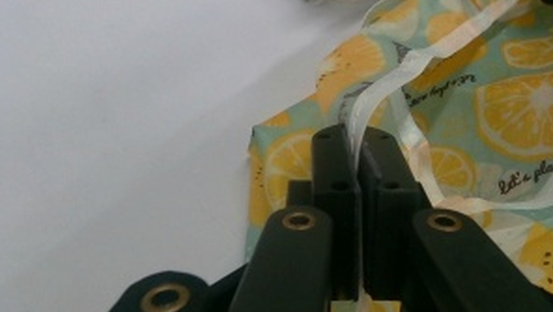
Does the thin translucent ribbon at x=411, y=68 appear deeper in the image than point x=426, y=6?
No

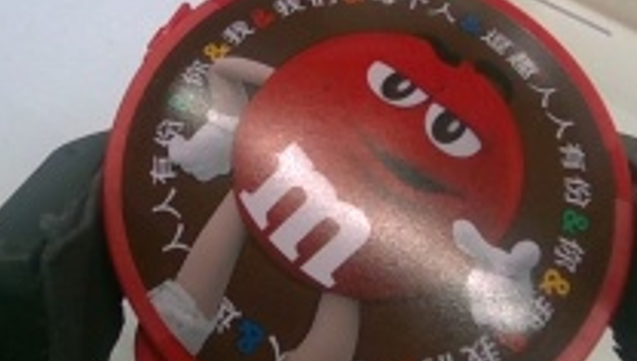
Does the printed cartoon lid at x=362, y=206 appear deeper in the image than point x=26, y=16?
No

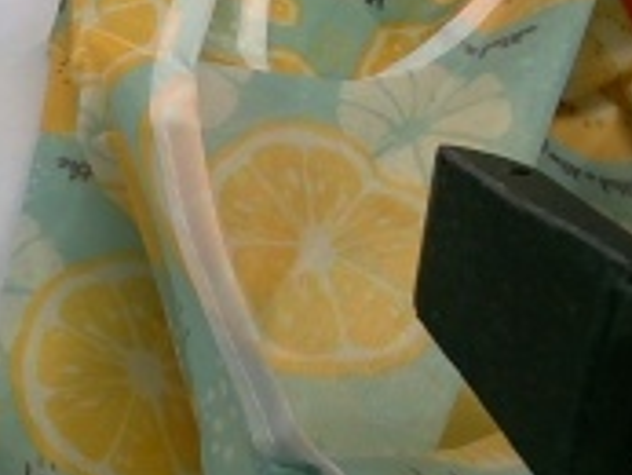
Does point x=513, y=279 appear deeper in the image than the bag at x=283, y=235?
No

